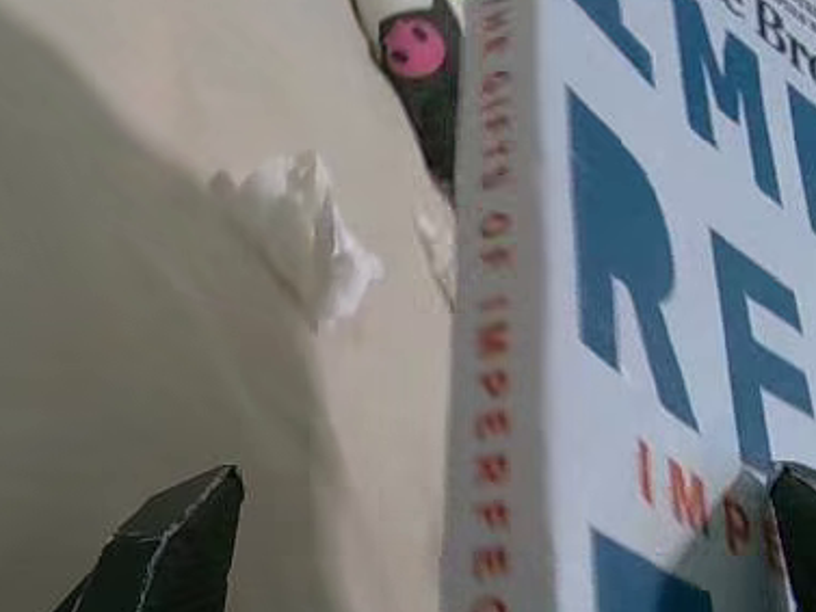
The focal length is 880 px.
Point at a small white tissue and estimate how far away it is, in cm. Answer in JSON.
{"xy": [284, 204], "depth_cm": 26.5}
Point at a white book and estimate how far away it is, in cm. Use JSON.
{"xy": [708, 258], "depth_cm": 12.7}
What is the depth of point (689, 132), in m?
0.136
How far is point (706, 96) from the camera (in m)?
0.144
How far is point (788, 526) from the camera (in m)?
0.102
